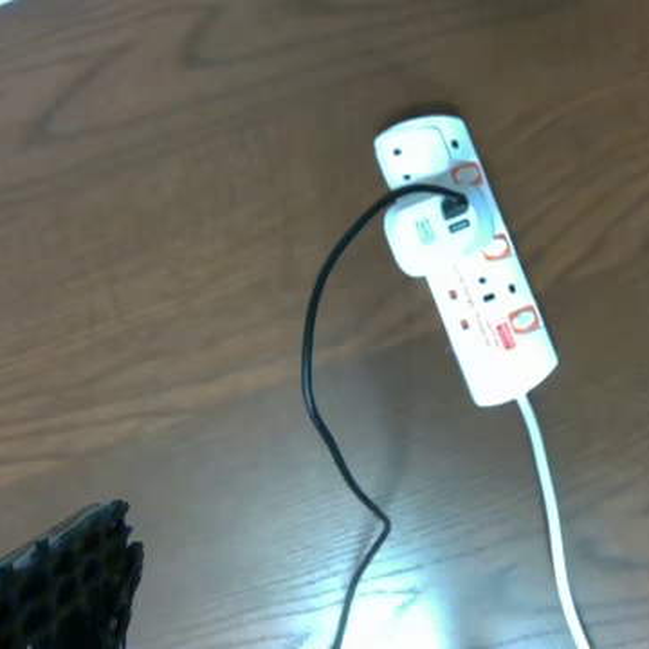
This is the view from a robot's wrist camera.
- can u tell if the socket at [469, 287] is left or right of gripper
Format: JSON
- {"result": "right"}
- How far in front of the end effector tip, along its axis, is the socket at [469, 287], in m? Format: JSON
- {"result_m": 0.310}
